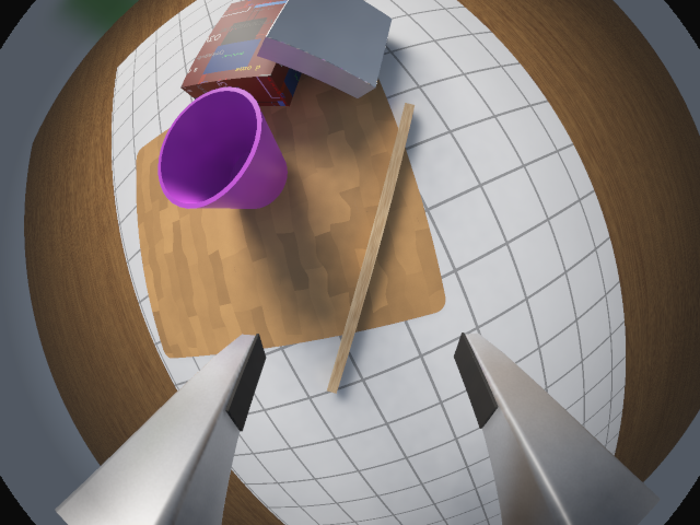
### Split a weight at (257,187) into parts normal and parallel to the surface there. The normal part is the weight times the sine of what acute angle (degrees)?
9

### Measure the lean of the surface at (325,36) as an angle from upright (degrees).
51

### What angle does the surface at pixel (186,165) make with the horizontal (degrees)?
81

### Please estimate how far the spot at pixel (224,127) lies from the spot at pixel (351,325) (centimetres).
18.4

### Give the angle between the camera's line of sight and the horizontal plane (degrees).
84

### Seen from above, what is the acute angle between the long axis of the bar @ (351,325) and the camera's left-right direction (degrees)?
75

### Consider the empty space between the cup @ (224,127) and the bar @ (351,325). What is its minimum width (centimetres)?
7.8

